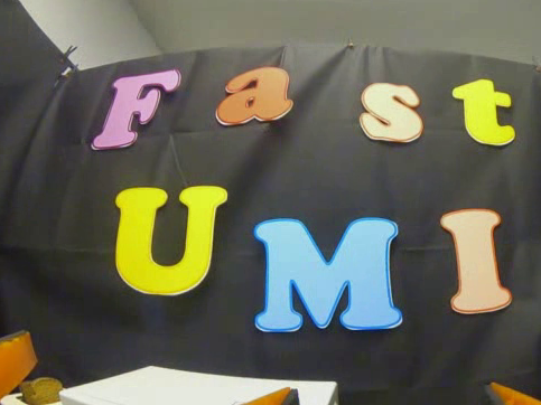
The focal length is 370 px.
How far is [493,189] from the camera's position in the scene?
0.793 metres

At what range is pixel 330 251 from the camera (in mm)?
823

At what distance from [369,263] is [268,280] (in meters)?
0.241

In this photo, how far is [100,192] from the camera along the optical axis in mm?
1016

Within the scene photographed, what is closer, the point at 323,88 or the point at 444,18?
the point at 323,88

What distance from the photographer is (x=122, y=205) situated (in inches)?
38.85

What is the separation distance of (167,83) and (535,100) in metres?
1.196

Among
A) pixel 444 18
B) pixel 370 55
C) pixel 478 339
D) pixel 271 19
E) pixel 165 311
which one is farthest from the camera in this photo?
pixel 271 19

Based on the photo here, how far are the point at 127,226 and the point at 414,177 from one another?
2.602 feet

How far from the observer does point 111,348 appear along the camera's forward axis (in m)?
0.850

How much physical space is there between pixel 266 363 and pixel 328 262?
1.017ft

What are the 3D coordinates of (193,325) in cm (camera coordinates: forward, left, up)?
(82.9, 20.8, -32.7)

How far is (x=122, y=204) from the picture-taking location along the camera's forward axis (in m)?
0.988

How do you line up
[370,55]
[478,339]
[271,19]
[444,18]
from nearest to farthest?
[478,339], [370,55], [444,18], [271,19]

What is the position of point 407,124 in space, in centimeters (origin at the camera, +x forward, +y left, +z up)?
(91.8, -36.1, 25.2)

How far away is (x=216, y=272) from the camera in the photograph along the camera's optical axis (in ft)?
2.834

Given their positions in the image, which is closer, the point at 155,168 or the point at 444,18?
the point at 155,168

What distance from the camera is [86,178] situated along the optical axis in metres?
1.046

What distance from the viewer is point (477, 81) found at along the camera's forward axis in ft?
3.083

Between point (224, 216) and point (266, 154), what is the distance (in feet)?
0.695

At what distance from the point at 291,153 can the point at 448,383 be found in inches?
29.80

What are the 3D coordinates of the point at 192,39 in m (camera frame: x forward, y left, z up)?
(2.271, 0.646, 1.284)
